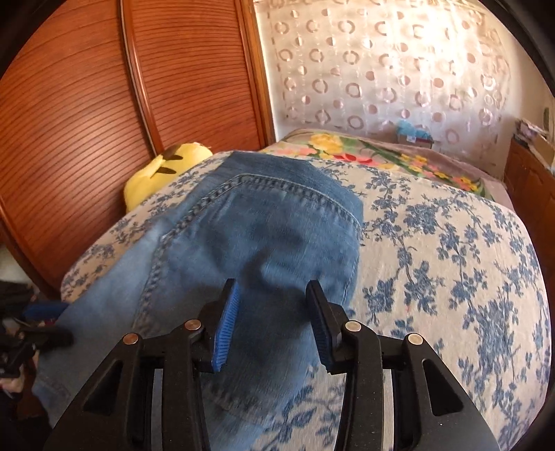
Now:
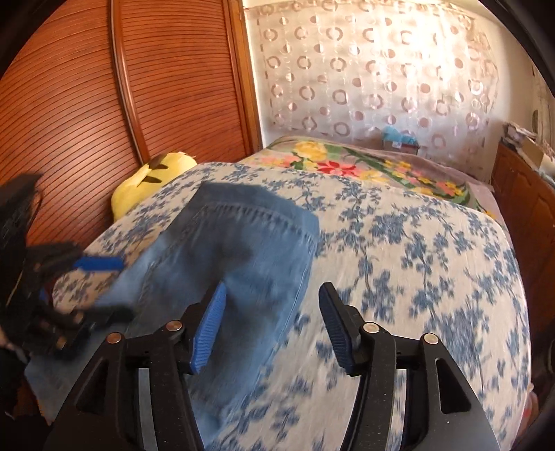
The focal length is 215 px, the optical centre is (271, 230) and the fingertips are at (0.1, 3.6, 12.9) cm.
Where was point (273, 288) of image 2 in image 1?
[320, 278]
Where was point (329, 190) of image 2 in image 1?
[359, 179]
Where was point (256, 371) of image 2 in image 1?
[304, 371]
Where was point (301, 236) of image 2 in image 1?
[350, 221]
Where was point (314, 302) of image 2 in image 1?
[359, 293]
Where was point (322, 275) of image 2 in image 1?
[363, 265]
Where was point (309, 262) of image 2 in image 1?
[358, 249]
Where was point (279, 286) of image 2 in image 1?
[328, 276]
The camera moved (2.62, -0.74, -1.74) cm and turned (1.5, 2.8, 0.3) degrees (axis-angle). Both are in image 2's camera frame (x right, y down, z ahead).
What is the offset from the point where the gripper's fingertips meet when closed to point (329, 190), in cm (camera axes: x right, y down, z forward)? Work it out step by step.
Match in image 1: (359, 179)
Lens distortion: too large to triangulate
Depth ≈ 32.9 cm
Right of the camera ≈ 9.3 cm
Down from the camera ≈ -6.2 cm
From the fingertips = (right, down, depth) - fingertips = (9.3, -6.2, 32.9) - (0.1, 3.6, 12.9) = (9.2, -9.8, 20.0) cm
Between the fingers? no
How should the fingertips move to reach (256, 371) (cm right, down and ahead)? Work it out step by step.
Match in image 1: (304, 371)
Lens distortion: too large to triangulate
Depth ≈ 11.6 cm
Right of the camera ≈ -0.9 cm
Down from the camera ≈ 9.1 cm
From the fingertips = (right, down, depth) - fingertips = (-0.9, 9.1, 11.6) - (0.1, 3.6, 12.9) = (-1.0, 5.5, -1.3) cm
Between the fingers? no
